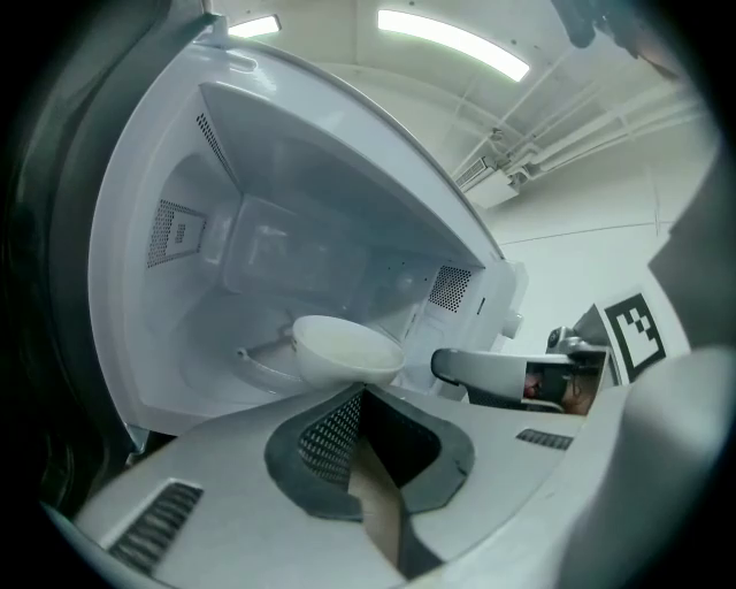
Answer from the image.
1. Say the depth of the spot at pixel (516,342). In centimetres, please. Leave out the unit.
157.6
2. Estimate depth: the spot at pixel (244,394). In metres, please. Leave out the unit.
0.113
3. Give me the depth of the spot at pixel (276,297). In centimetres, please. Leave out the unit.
31.8
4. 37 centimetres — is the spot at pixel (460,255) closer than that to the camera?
yes
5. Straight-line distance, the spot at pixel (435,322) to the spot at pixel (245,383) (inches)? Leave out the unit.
8.8
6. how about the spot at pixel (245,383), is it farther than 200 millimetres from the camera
no
